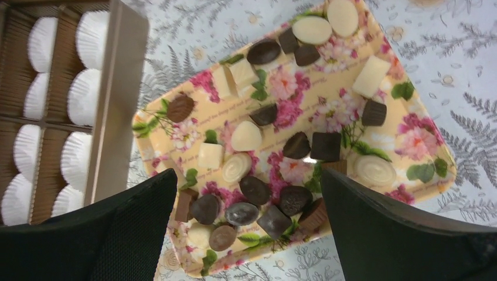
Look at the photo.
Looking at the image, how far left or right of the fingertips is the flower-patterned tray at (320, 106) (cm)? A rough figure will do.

Right: 7 centimetres

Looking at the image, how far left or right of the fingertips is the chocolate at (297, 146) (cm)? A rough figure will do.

Right: 5 centimetres

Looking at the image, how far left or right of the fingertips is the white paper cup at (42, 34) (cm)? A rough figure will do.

Left: 30 centimetres

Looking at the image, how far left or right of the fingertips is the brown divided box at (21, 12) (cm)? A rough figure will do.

Left: 33 centimetres

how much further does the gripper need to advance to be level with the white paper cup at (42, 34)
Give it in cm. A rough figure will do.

Around 27 centimetres

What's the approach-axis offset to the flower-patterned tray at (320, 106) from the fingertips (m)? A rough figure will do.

Around 0.12 metres

